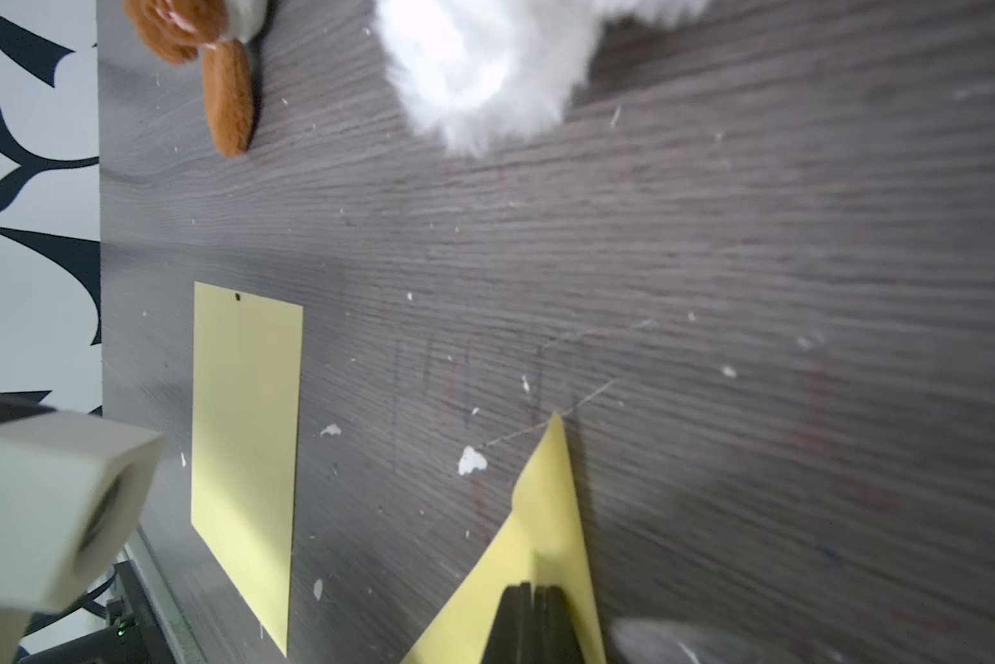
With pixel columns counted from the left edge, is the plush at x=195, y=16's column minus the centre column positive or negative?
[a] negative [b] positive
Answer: a
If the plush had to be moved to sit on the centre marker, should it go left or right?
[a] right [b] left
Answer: a
